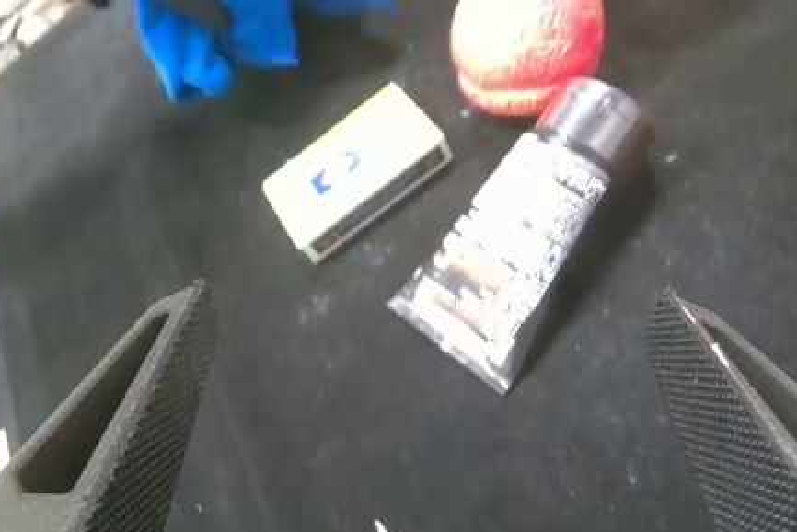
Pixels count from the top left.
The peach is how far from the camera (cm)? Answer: 26.7 centimeters from the camera.
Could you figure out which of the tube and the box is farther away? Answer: The box, by depth.
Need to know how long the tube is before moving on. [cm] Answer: It's about 12.9 centimeters long.
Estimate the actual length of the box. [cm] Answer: That's around 9.8 centimeters.
